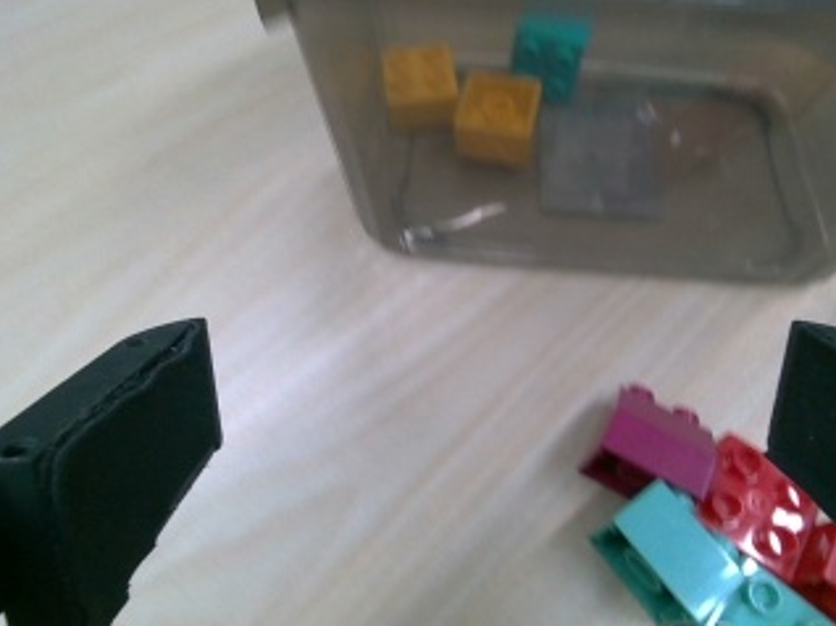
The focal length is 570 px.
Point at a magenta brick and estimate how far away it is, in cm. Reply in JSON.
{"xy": [655, 445], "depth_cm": 16.5}
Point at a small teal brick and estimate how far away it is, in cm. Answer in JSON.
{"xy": [550, 40], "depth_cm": 13.0}
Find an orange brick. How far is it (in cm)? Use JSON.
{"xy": [419, 77], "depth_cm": 14.7}
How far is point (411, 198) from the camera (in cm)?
19.8
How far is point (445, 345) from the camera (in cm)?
21.6
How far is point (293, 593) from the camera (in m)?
0.17
